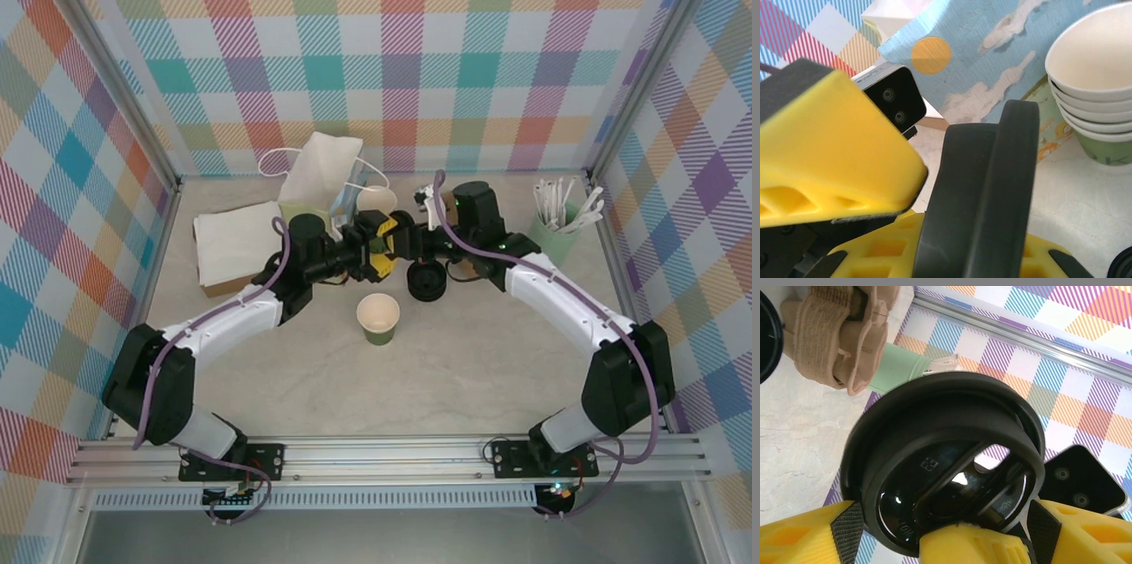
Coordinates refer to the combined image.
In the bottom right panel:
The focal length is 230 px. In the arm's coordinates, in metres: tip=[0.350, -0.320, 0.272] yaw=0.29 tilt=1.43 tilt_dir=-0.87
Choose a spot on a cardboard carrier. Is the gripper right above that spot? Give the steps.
Cardboard carrier: at (836, 332)
Where the gripper would land: (944, 511)
Offset right in the image: about 0.087 m (measured parallel to the ground, though from here the point appears left of the landing spot)
Offset up in the image: about -0.150 m (measured parallel to the ground, though from here the point appears above the landing spot)
Image right, in the arm's axes = (cos(yaw), sin(yaw)) = (cos(0.29), sin(0.29)) = (0.958, 0.286)
Image up, in the arm's axes = (-sin(yaw), cos(yaw)) = (-0.286, 0.958)
Move = offset right * image right + offset up * image up = 0.087 * (0.958, 0.286) + (-0.150) * (-0.286, 0.958) = (0.126, -0.119) m
New position = tip + move = (0.350, -0.320) + (0.126, -0.119) = (0.476, -0.439) m
Distance to move = sqrt(0.126^2 + (-0.119)^2) = 0.173 m
Lined up (within 0.02 m)? 0.173 >= 0.02, so no
